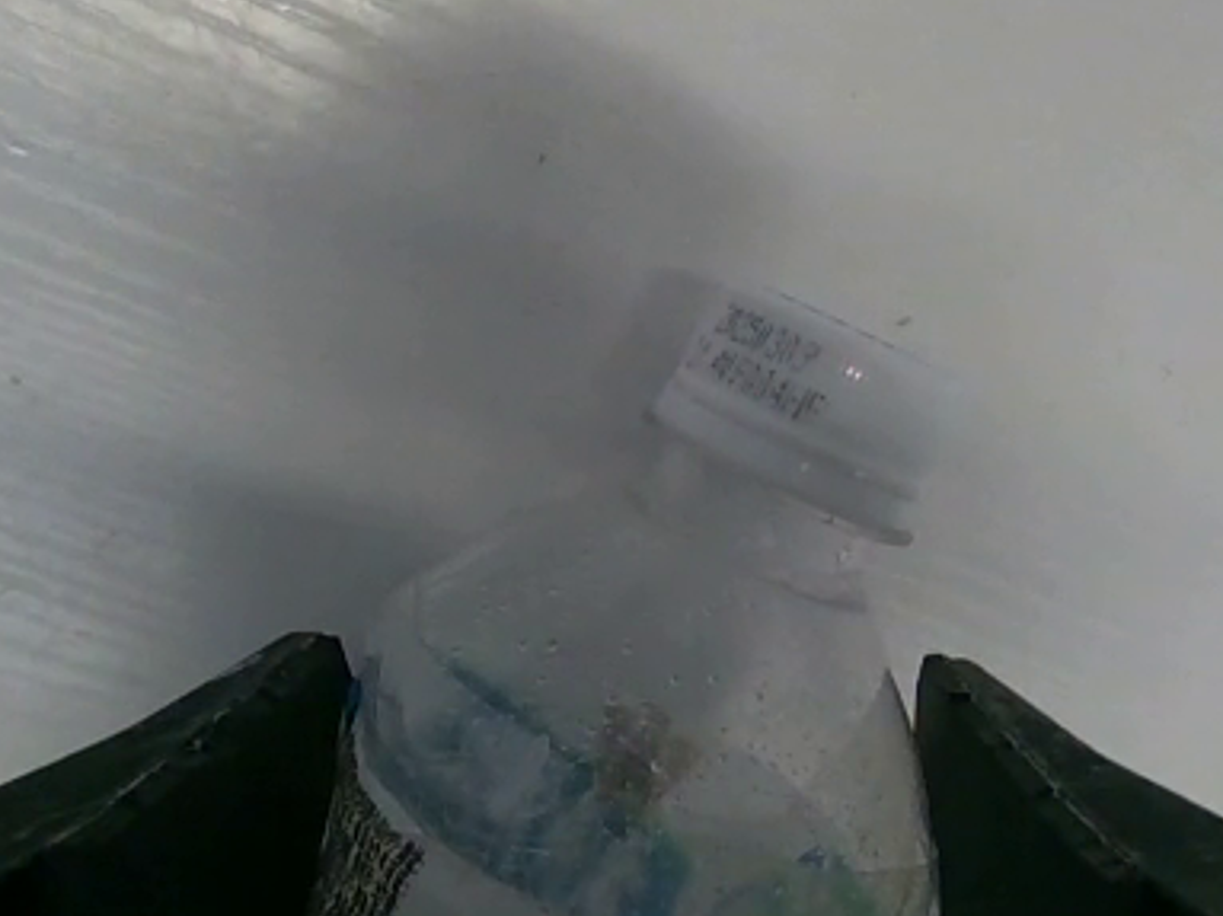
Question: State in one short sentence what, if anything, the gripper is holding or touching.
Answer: The gripper has a clear plastic bottle between its two dark jaws.

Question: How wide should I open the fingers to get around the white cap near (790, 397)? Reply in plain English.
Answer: roughly 2.4 centimeters

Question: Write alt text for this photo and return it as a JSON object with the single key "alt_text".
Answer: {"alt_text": "A clear plastic bottle with a printed white cap between two dark gripper jaws, against a pale surface."}

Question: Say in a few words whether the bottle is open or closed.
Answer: Closed, with its cap on

